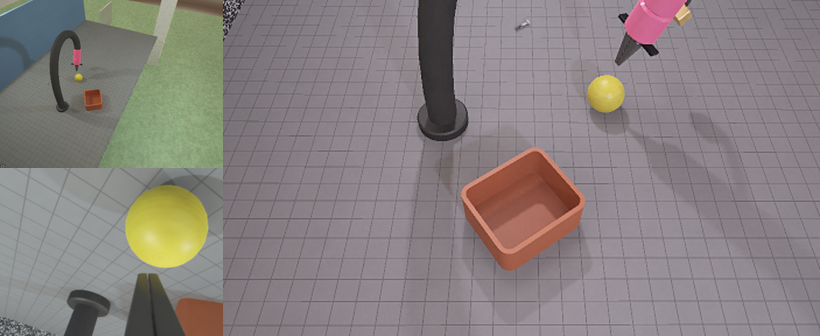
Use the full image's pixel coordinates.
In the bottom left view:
### Which is nearest the camera out of the bin @ (221, 326) and the ball @ (166, 226)?
The ball.

### Estimate the camera's range to point (40, 225). [m]
~0.256 metres.

### In this photo, does point (176, 270) lie less than 0.4 metres from the point the shot was taken from? Yes or no?
Yes.

### Who is nearer to the camera, point (21, 309) or point (89, 177)?
Point (89, 177).

